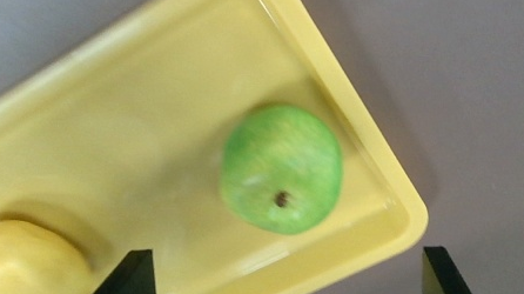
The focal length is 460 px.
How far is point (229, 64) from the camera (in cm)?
30.1
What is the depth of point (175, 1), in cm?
25.6
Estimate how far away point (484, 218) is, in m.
0.403
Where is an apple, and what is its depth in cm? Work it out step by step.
Pixel: (281, 184)
Edge pixels: (277, 231), (287, 105)
Size in the image = √((287 − 277)² + (231 − 105)²) = 126 px
Physical size ≈ 8.0 cm
Depth = focal length × physical size ÷ size in the image = 460 × 8.0 ÷ 126 = 29.2 cm
